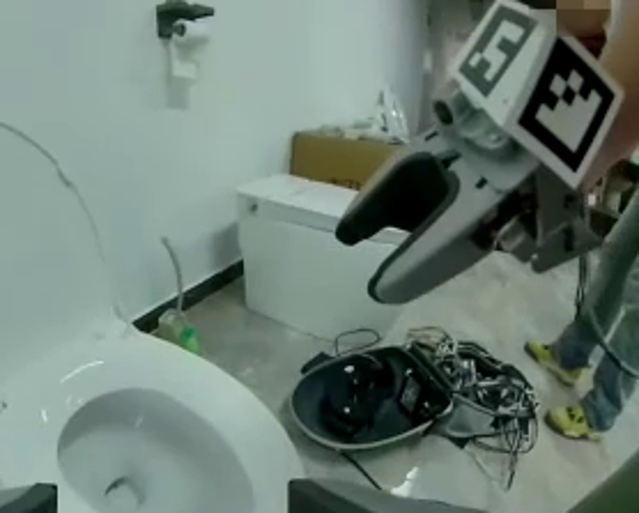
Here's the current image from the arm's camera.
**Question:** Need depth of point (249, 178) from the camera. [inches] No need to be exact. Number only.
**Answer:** 63

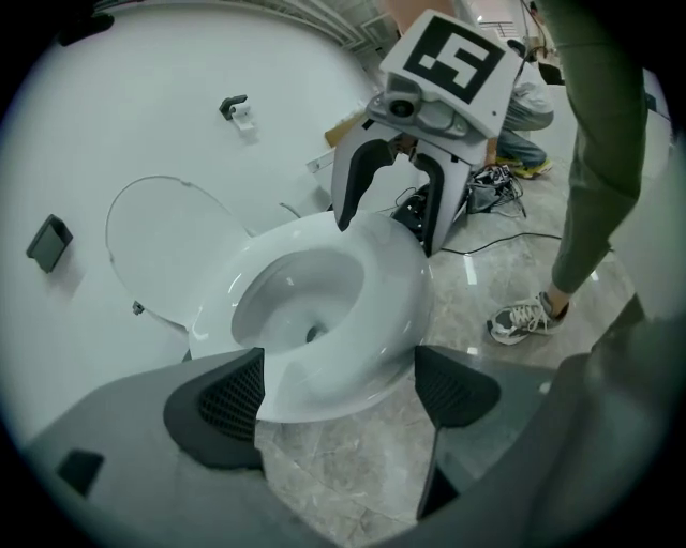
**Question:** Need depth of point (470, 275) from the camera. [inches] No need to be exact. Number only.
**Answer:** 20

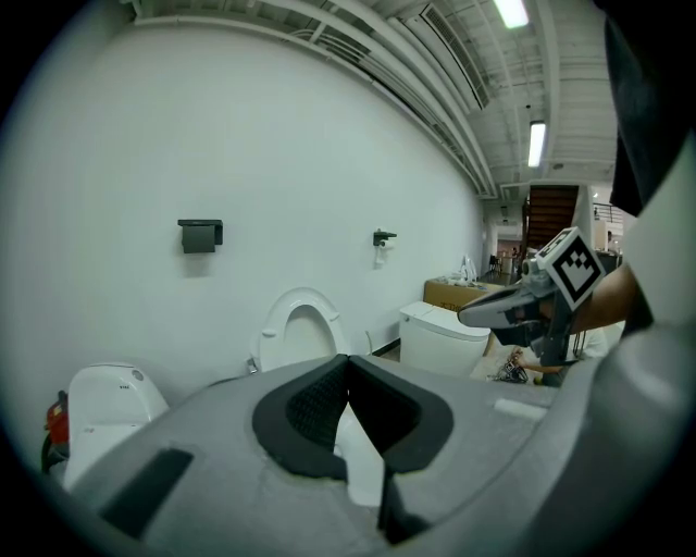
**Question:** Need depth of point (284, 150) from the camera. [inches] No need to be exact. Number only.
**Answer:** 29

